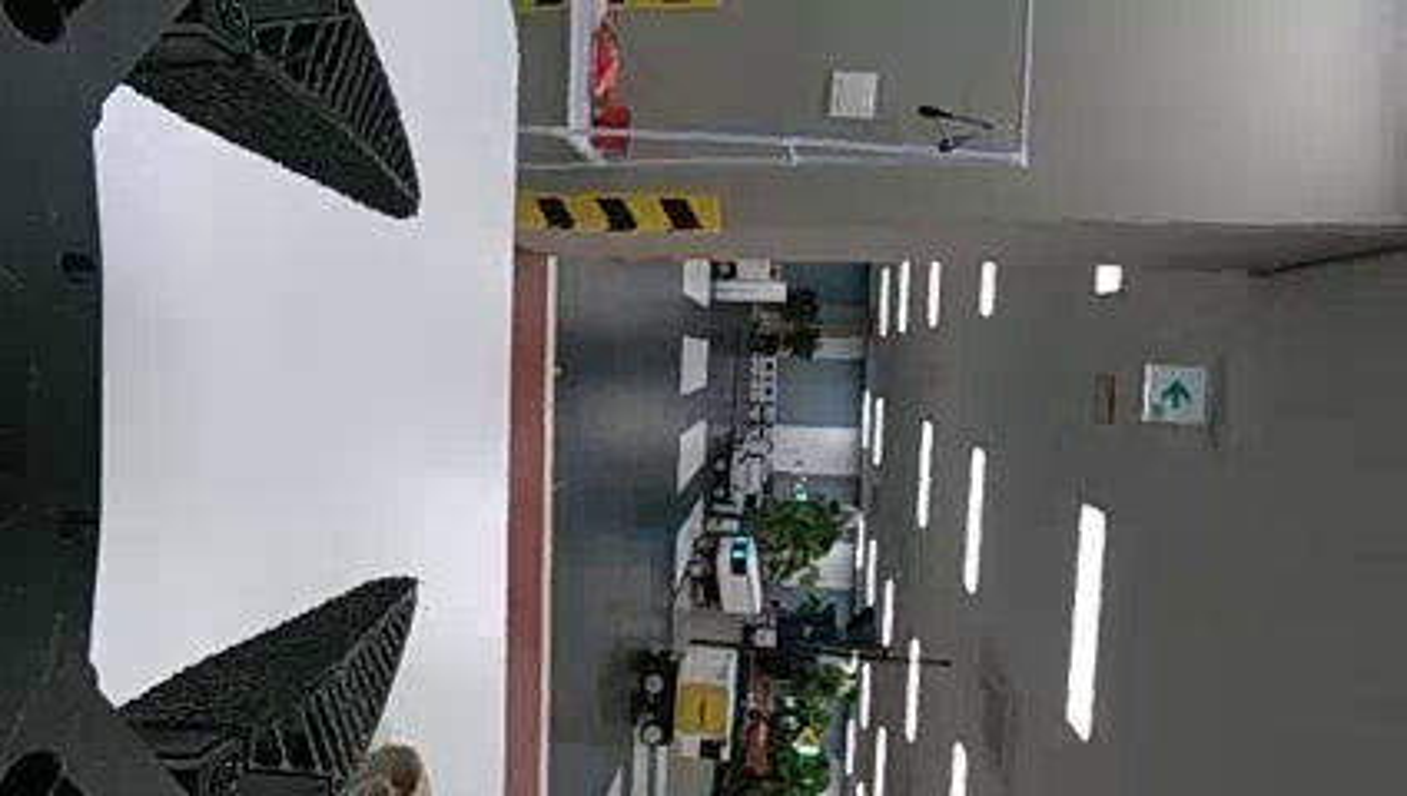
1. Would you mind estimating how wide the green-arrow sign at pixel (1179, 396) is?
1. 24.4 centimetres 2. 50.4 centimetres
1
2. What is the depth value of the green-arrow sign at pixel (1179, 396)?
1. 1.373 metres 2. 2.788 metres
2
